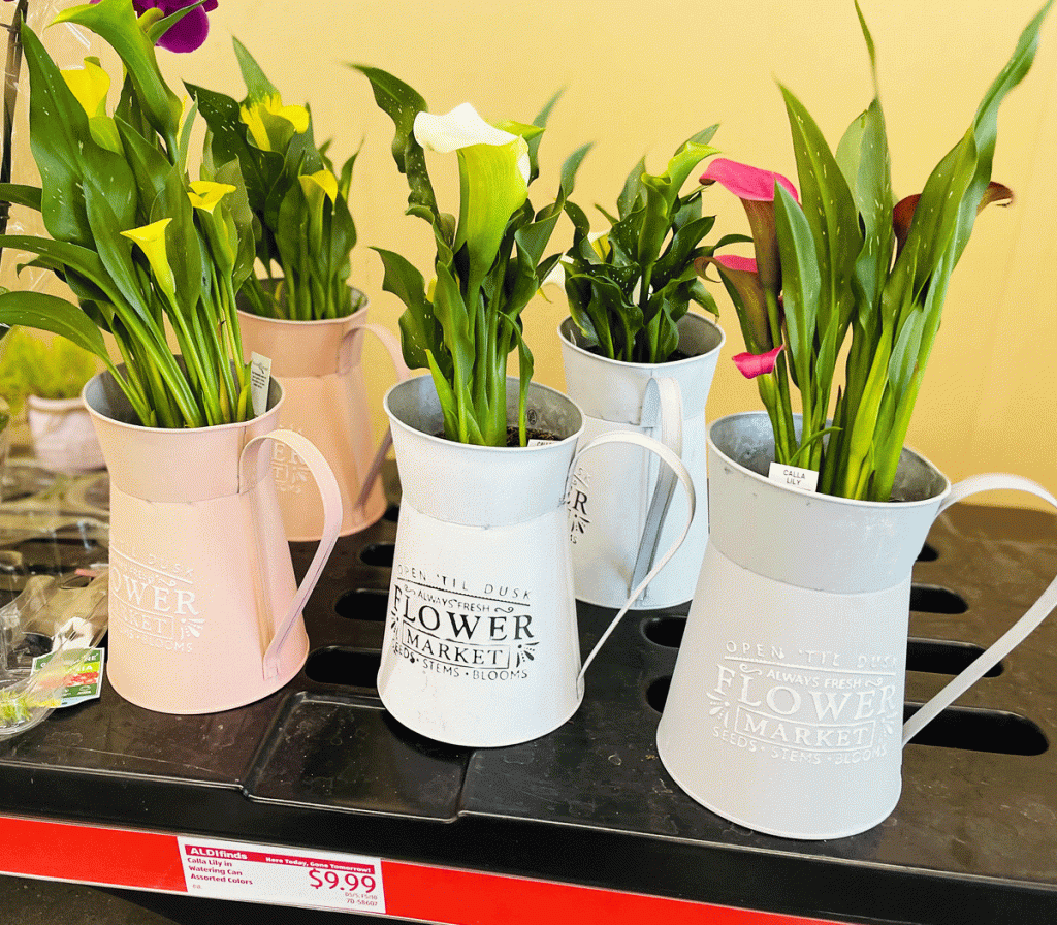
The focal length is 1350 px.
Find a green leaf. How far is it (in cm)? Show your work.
Location: (826, 214)
Opposite edges: (783, 87), (846, 321)
Size in the image = √((846 - 783)² + (321 - 87)²) = 242 px
Physical size ≈ 12.6 cm
Depth = focal length × physical size / size in the image = 1350 × 12.6 / 242 = 70.3 cm
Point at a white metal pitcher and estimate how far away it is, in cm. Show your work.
Location: (488, 573)
Opposite edges: (476, 744), (511, 380)
Size in the image = √((511 - 476)² + (744 - 380)²) = 366 px
Physical size ≈ 21.4 cm
Depth = focal length × physical size / size in the image = 1350 × 21.4 / 366 = 78.9 cm
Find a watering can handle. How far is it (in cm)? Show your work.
Location: (327, 528)
Opposite edges: (275, 675), (300, 435)
Size in the image = √((300 - 275)² + (675 - 435)²) = 241 px
Physical size ≈ 14.2 cm
Depth = focal length × physical size / size in the image = 1350 × 14.2 / 241 = 79.5 cm
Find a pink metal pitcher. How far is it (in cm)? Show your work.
Location: (203, 560)
Opposite edges: (190, 429), (216, 708)
Size in the image = √((216 - 190)² + (708 - 429)²) = 280 px
Physical size ≈ 16.8 cm
Depth = focal length × physical size / size in the image = 1350 × 16.8 / 280 = 81.0 cm
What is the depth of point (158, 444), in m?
0.766
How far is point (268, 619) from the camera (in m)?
0.838
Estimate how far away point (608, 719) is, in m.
0.847
